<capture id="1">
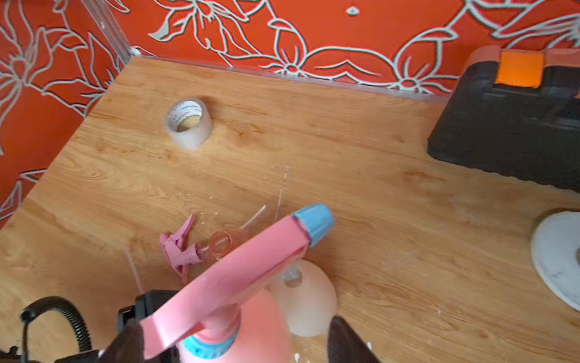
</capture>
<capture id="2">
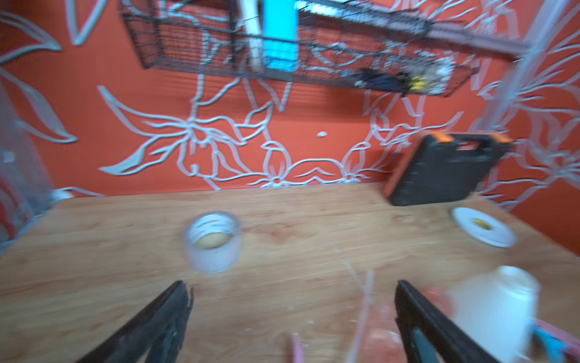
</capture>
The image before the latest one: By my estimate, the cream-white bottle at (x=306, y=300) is 32.0 centimeters from the camera.
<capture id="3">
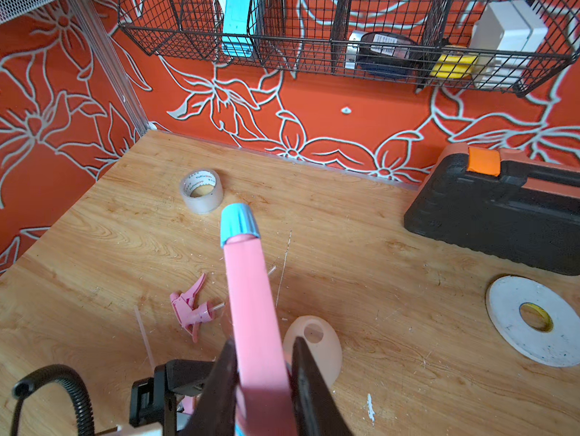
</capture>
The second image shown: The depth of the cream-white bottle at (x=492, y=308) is 21.3 centimeters.
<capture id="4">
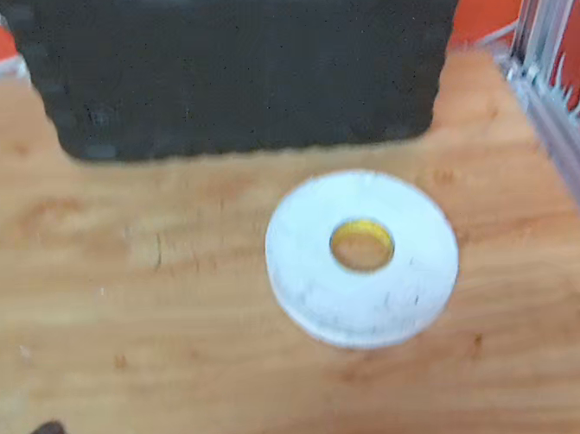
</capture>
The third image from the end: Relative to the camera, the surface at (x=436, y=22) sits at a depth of 48.0 centimeters.
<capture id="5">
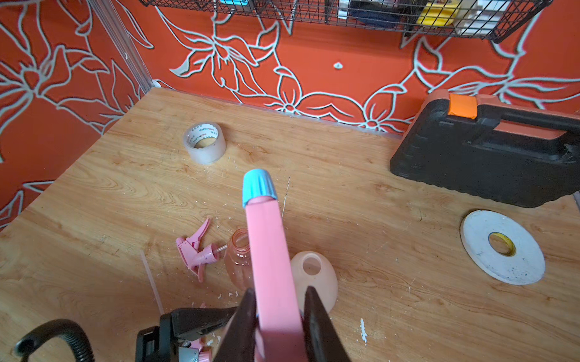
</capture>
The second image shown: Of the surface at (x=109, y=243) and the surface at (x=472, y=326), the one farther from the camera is the surface at (x=109, y=243).
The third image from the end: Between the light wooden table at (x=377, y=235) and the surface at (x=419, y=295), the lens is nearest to the surface at (x=419, y=295).
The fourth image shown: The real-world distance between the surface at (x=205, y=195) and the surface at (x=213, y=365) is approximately 12.4 centimeters.
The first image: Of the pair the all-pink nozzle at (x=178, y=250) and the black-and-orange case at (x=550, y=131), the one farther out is the all-pink nozzle.
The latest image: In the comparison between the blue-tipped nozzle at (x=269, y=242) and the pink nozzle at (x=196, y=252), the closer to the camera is the blue-tipped nozzle.
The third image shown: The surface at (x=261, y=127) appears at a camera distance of 62.9 centimeters.
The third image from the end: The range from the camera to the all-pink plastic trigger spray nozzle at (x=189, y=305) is 41.6 centimeters.
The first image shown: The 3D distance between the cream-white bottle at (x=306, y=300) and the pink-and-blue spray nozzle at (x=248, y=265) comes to 22.4 centimeters.
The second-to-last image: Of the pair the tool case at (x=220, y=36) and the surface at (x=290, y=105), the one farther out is the surface at (x=290, y=105).
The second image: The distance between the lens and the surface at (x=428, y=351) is 7.8 centimeters.
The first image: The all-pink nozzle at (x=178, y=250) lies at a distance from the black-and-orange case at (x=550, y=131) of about 50.4 centimeters.
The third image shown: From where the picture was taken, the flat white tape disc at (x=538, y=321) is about 42.8 centimeters away.
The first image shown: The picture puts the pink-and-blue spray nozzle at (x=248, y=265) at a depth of 11.6 centimeters.
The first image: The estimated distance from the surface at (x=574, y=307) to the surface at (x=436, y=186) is 19.1 centimeters.
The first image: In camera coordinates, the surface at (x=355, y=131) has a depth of 56.6 centimeters.
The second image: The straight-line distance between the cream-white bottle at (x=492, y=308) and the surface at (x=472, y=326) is 3.1 centimeters.
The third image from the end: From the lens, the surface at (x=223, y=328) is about 40.9 centimeters away.
